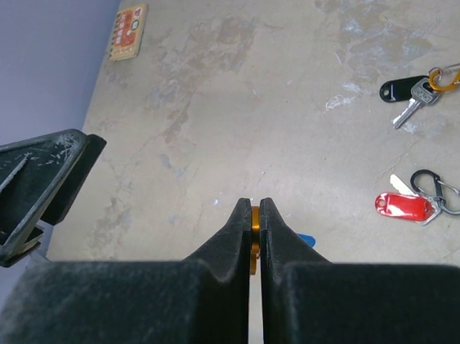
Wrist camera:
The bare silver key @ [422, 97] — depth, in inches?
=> Approx. 11.7 in
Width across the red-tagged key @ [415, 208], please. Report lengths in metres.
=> Approx. 0.022 m
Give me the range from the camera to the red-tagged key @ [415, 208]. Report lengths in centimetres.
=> Approx. 28.4 cm
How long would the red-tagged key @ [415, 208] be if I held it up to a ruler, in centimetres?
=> Approx. 5.0 cm
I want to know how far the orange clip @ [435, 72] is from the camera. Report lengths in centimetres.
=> Approx. 29.1 cm
